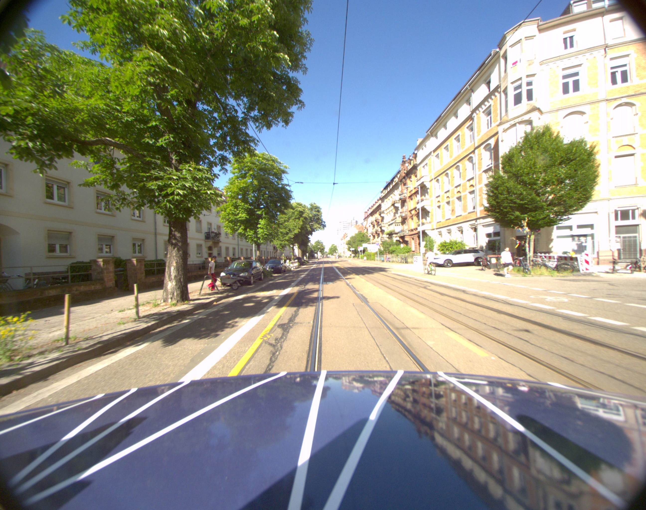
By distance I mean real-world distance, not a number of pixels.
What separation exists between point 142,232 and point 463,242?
30.5 metres

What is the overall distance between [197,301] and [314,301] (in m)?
4.69

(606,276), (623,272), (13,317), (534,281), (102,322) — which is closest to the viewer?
(102,322)

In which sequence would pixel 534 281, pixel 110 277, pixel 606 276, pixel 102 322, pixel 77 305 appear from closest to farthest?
pixel 102 322 → pixel 77 305 → pixel 110 277 → pixel 534 281 → pixel 606 276

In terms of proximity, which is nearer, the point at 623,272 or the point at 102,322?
the point at 102,322

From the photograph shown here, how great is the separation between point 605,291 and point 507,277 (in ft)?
15.8

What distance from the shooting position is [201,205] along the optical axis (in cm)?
788

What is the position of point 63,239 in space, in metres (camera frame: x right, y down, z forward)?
(-15.37, -1.08, 13.38)

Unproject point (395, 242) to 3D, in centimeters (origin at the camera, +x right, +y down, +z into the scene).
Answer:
(1352, -288, 4319)

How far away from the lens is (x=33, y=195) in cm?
1190

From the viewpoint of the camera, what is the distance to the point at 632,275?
41.7 ft

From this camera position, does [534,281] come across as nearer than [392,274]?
Yes

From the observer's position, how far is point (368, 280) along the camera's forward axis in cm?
1368

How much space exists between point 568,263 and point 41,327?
22.7m

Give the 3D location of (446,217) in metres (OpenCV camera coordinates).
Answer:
(16.76, -5.47, 31.17)

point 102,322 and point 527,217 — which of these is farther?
point 527,217

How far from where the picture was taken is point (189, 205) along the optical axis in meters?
7.00

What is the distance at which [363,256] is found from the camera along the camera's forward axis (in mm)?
65105

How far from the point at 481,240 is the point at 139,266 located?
95.1 feet

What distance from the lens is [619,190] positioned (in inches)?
674

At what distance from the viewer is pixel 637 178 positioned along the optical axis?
16.7 metres

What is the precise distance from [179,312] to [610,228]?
28.6m

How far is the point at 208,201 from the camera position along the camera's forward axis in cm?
721
